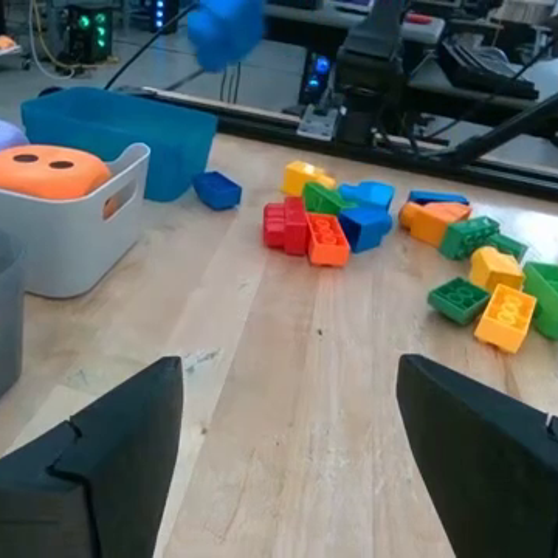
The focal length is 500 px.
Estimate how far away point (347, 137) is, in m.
0.75
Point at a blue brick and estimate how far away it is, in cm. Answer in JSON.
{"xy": [217, 191], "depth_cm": 52.6}
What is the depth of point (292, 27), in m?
1.09
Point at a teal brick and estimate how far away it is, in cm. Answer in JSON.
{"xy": [459, 299], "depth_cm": 40.7}
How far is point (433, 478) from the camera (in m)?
0.09
